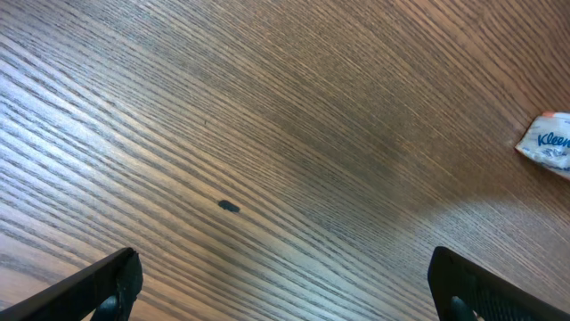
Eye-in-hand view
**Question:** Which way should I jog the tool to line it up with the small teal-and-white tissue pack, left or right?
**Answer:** Right

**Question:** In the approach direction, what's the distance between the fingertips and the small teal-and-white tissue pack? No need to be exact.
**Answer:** 82mm

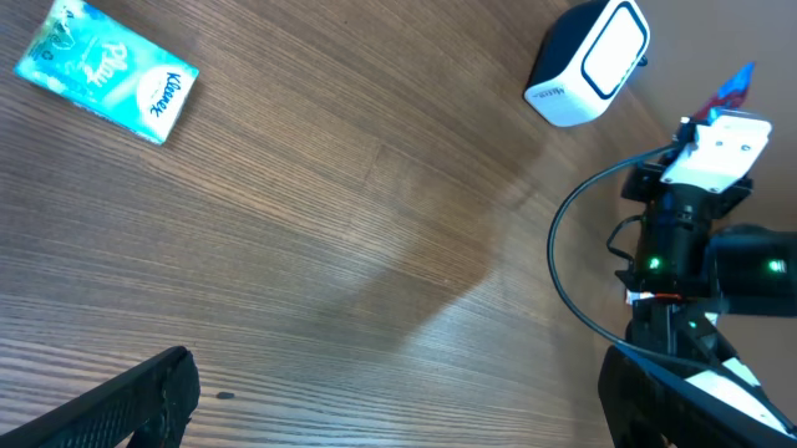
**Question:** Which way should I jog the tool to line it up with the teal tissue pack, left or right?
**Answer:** Left

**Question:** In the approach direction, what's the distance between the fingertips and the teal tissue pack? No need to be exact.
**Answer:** 166mm

